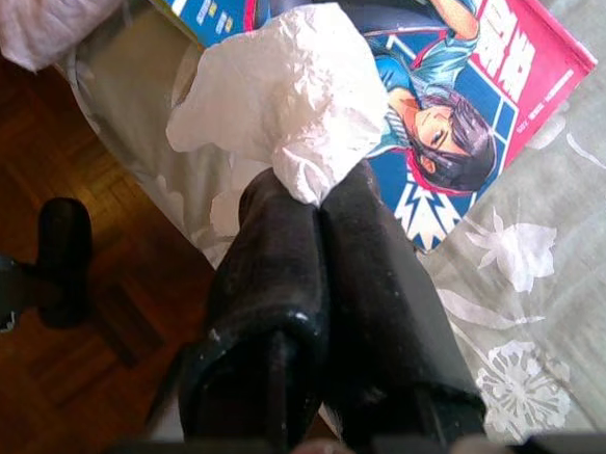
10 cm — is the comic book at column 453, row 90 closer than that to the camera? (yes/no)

No.

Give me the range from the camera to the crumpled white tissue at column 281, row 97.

Roughly 7.9 cm.

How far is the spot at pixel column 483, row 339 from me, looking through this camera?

Roughly 24.7 cm.

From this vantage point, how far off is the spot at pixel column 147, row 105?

Roughly 24.6 cm.

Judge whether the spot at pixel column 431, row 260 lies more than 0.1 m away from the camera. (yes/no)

Yes.

